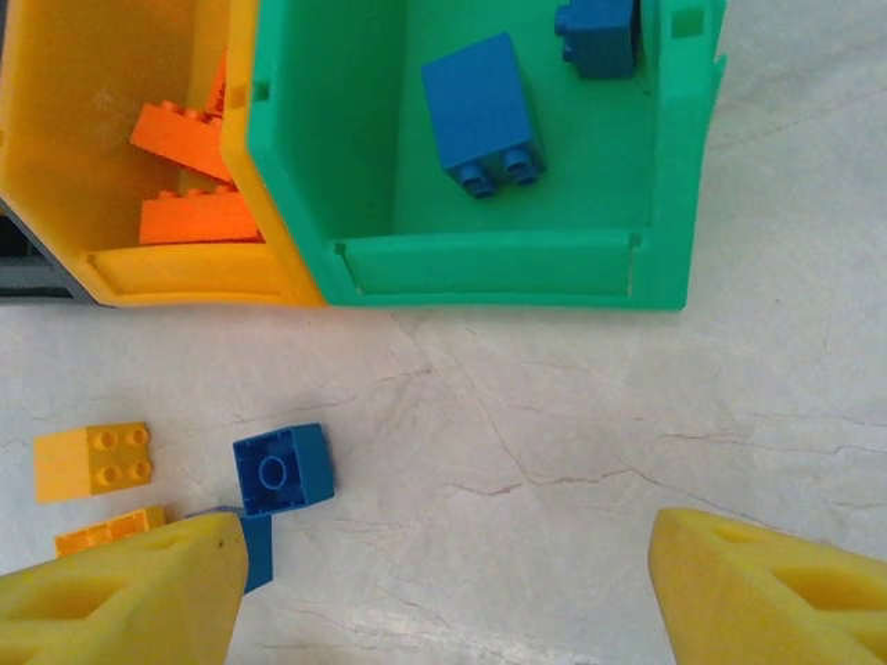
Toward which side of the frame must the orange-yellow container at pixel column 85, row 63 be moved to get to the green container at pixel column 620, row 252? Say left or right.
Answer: right
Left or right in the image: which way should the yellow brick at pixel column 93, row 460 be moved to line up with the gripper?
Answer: right
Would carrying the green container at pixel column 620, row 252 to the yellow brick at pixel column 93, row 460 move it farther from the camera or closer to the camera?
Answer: farther
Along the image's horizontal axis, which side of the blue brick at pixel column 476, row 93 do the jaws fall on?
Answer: left
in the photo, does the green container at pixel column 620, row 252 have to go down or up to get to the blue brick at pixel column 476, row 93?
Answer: up
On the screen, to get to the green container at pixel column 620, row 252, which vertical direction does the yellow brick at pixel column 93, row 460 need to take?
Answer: up
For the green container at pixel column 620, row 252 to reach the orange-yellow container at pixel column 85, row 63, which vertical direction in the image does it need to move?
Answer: up
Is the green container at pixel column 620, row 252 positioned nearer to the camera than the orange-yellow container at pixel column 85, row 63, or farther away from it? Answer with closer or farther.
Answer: closer
